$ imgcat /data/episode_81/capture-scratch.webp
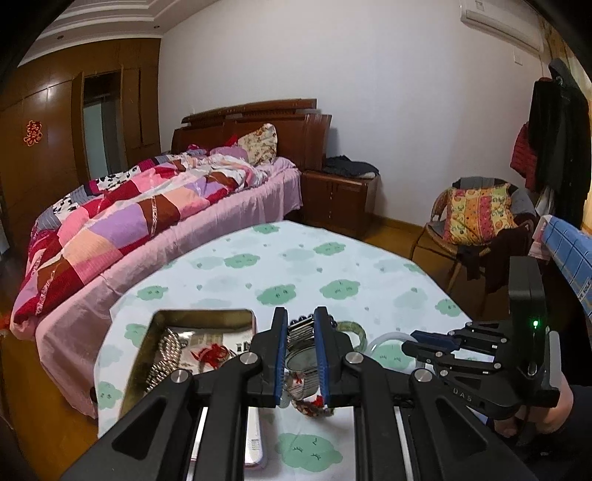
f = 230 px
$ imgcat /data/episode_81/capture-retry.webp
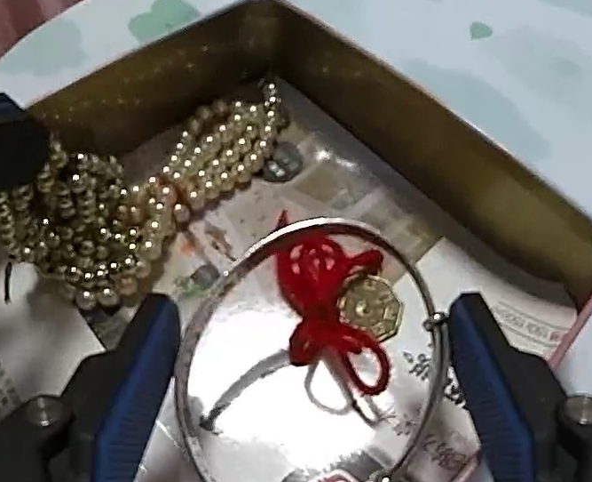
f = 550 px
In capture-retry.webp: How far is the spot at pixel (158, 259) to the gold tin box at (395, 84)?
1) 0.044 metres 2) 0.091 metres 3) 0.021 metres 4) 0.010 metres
2
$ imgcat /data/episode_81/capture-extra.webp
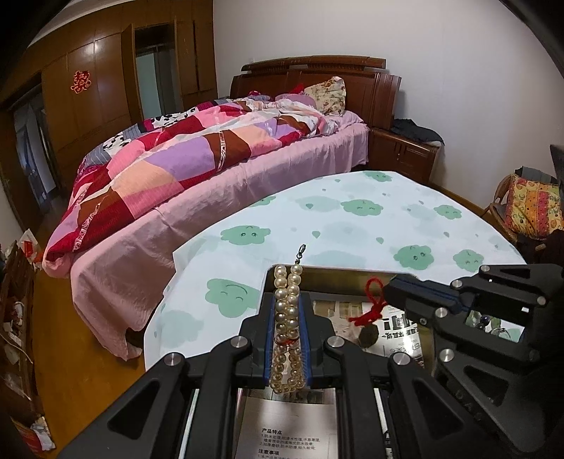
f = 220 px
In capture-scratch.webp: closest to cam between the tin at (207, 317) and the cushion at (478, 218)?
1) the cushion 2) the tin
2
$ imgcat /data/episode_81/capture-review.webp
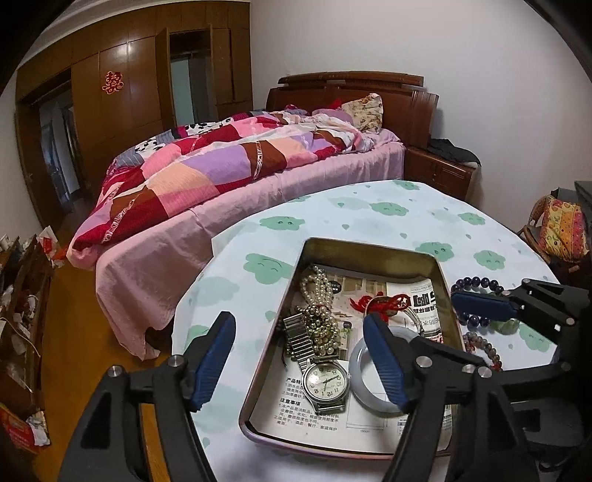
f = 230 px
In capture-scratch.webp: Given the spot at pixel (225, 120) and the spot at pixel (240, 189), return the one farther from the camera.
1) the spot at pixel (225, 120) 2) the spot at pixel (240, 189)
1
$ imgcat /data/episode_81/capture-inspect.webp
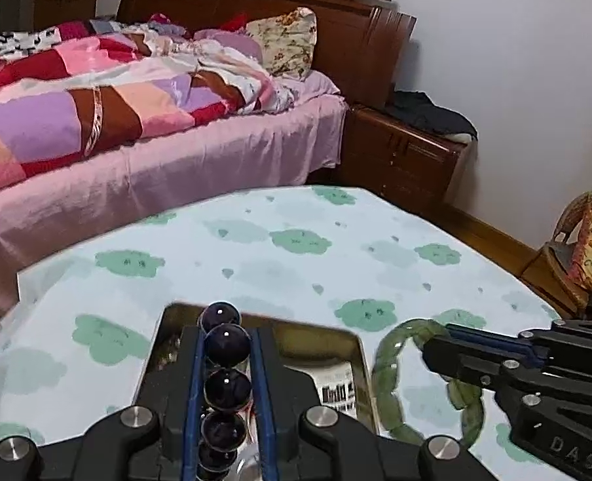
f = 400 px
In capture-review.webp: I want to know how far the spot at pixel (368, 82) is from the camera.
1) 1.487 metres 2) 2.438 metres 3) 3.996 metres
1
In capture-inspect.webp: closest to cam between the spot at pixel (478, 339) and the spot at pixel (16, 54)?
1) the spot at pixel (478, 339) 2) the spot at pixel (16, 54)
1
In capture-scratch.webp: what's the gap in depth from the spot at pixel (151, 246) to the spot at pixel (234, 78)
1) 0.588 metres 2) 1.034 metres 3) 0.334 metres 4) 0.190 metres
2
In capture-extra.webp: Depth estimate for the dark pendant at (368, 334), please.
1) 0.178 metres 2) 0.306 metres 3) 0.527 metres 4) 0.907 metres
1
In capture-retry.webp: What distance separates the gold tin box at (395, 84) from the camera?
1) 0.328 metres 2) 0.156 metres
2
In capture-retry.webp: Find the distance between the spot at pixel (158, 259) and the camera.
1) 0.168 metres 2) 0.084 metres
1
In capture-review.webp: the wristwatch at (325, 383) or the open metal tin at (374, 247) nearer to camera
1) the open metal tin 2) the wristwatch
2
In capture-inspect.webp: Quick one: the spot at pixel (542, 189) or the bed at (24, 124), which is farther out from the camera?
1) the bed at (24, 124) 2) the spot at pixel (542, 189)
2
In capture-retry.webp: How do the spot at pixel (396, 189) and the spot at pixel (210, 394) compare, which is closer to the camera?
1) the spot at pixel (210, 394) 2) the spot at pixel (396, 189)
1
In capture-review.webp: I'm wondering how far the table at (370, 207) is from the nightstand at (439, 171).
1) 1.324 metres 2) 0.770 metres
1
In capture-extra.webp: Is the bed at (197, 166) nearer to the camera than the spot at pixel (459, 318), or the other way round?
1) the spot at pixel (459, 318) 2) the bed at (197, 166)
1
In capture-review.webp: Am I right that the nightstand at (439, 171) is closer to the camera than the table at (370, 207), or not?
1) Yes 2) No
2
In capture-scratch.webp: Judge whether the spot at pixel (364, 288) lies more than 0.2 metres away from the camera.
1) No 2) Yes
2
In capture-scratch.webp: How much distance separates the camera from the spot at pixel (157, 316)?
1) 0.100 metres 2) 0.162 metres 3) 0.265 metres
3
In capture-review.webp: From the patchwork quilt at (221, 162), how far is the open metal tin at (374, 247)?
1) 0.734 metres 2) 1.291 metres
1
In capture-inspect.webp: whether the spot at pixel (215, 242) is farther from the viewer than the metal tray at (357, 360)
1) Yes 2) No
1
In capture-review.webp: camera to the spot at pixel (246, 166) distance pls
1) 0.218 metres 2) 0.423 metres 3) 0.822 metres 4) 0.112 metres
3
